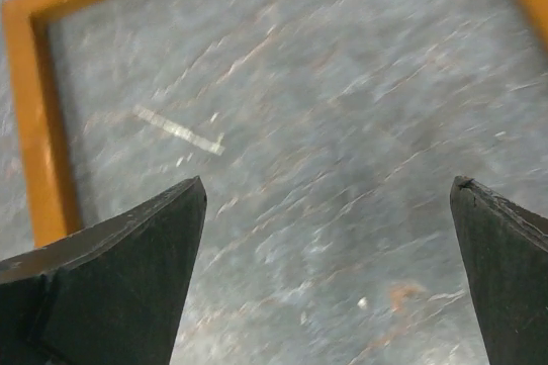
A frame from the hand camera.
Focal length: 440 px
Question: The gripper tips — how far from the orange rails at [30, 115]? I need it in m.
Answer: 0.23m.

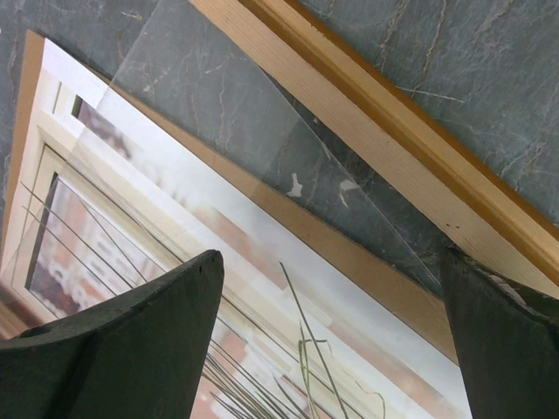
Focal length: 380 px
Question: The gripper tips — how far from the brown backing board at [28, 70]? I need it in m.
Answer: 0.21m.

